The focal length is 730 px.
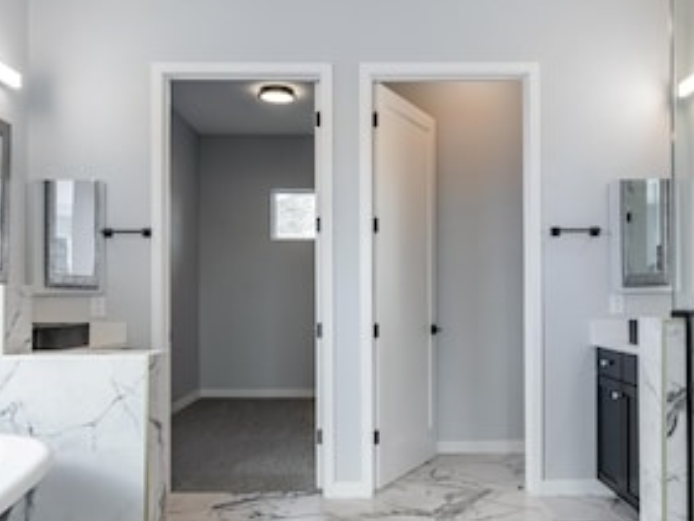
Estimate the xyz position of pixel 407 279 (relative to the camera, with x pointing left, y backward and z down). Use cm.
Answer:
(-35, -416, 12)

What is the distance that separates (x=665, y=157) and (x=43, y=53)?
10.5ft

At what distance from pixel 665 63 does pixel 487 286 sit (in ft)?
5.59

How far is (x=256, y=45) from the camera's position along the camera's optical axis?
3821 mm

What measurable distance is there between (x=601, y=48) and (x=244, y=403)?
185 inches

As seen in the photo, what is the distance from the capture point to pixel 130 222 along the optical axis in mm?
3777

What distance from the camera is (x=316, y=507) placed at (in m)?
3.50

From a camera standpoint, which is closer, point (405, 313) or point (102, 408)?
point (102, 408)

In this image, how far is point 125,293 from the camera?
374cm

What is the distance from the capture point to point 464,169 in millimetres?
4870

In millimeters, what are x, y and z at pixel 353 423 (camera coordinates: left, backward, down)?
(-36, -3696, 839)

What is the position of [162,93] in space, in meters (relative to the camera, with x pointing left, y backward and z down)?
(0.93, -3.84, -0.84)

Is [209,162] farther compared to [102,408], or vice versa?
[209,162]

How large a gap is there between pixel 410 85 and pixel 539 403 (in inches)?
91.0

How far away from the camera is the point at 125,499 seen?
7.96 ft

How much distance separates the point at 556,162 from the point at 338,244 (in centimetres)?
120

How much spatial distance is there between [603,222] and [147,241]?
2323 millimetres

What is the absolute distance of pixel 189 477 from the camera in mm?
4120

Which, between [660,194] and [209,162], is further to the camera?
[209,162]

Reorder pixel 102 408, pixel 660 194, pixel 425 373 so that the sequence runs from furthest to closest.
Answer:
pixel 425 373, pixel 660 194, pixel 102 408

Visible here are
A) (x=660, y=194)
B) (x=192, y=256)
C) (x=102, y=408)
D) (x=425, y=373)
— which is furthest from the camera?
(x=192, y=256)

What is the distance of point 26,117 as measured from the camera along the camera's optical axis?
12.5ft

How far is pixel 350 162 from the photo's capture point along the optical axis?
149 inches
